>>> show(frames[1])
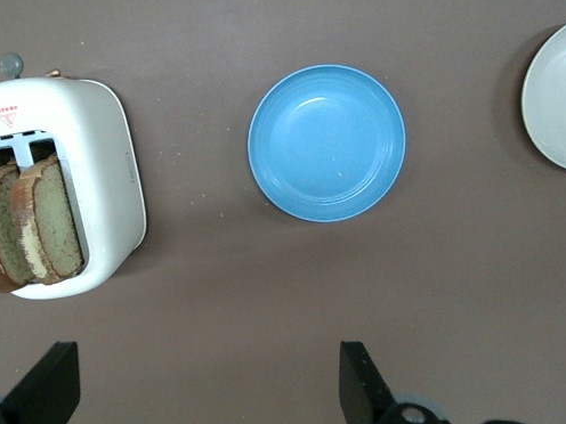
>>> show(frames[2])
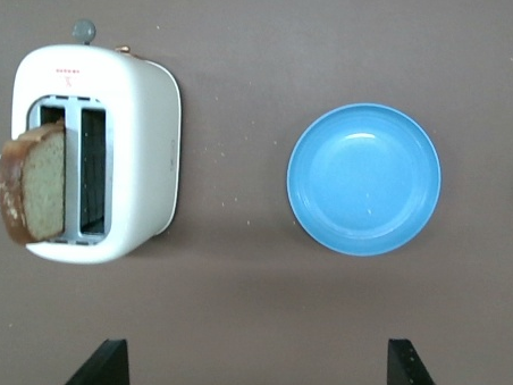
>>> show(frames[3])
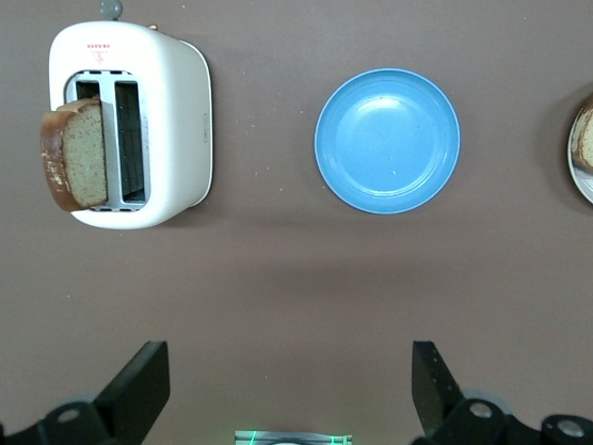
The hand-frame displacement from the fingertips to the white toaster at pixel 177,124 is 14.5 centimeters left, 11.2 centimeters up and 30.3 centimeters forward.
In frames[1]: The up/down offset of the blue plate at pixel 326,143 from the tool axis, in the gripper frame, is 7.9 centimeters up.
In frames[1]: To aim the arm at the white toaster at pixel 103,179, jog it 12.7 centimeters left and 4.1 centimeters up.
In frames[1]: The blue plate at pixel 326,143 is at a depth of 57.3 centimeters.
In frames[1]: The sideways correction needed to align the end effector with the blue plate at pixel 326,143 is 12.4 centimeters right.
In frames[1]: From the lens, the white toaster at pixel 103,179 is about 44.7 centimeters away.
